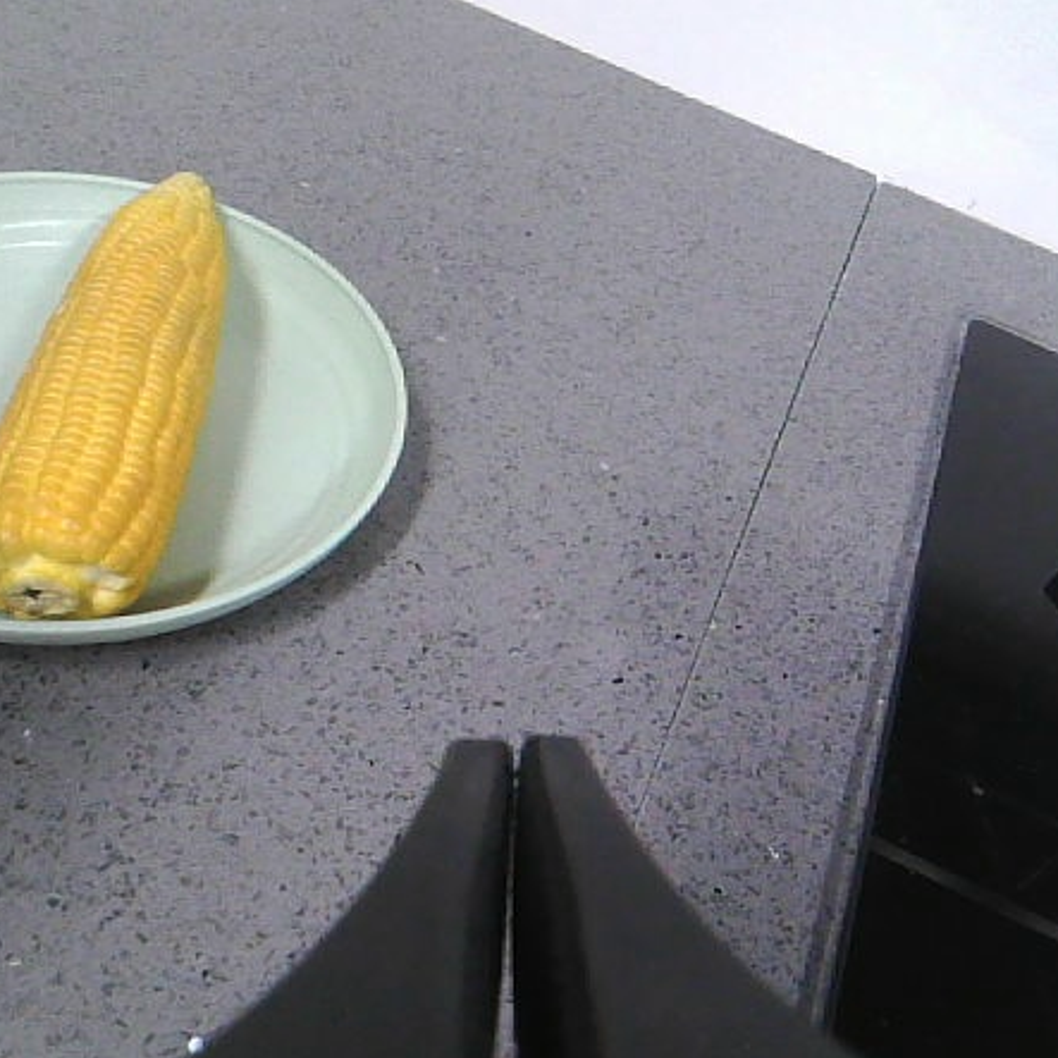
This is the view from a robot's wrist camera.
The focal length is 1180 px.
I'm curious how wide the cob at (68, 514) is. Use cm. Return JSON.
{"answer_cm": 4.8}
How far is the cob at (68, 514) from me, looking through this camera? Use cm. Return JSON.
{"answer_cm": 28.9}
